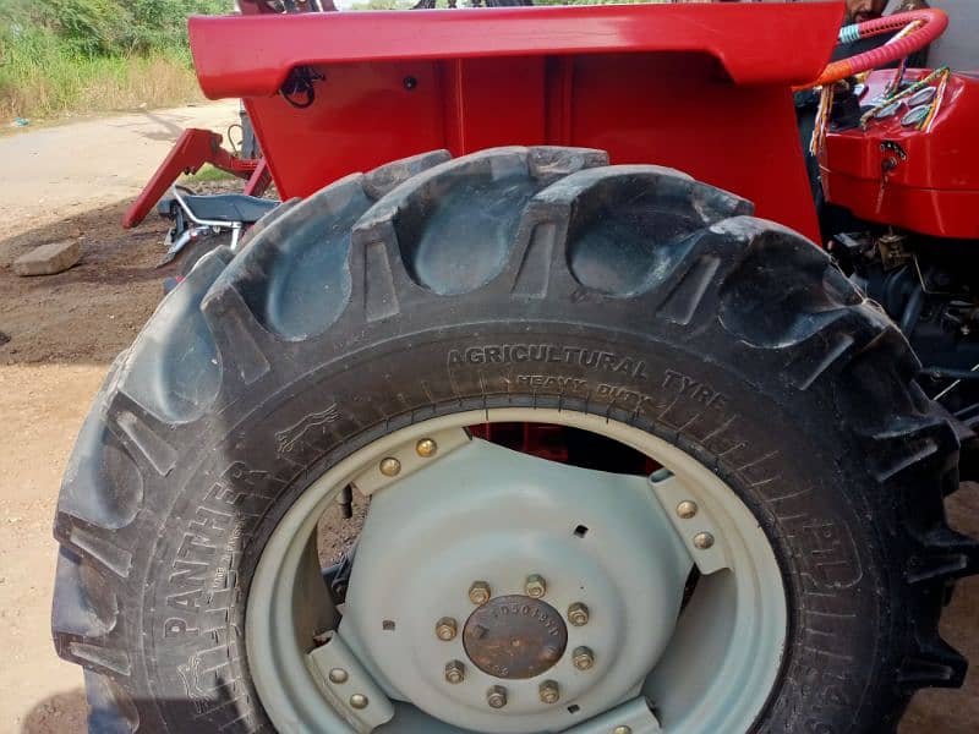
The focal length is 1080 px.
How long is the stone on ground at column 48, row 258 physically? Answer in feet. Don't use digits. Answer: one foot
camera to the hub center cap at column 514, row 636 distance pls
Answer in feet. Don't use digits. Answer: five feet
